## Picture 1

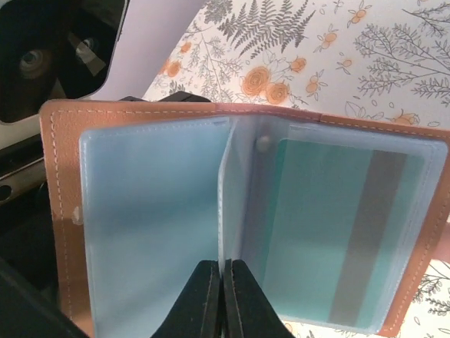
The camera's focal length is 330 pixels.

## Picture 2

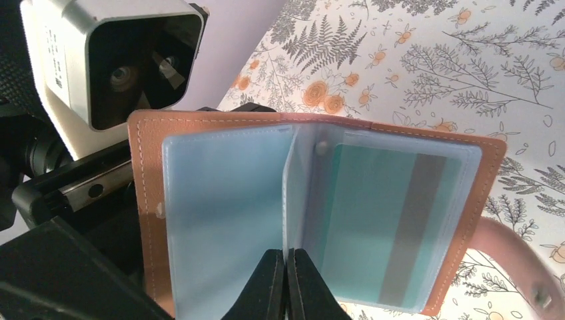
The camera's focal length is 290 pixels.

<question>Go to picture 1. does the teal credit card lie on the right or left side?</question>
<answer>right</answer>
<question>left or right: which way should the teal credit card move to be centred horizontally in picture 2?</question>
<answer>left</answer>
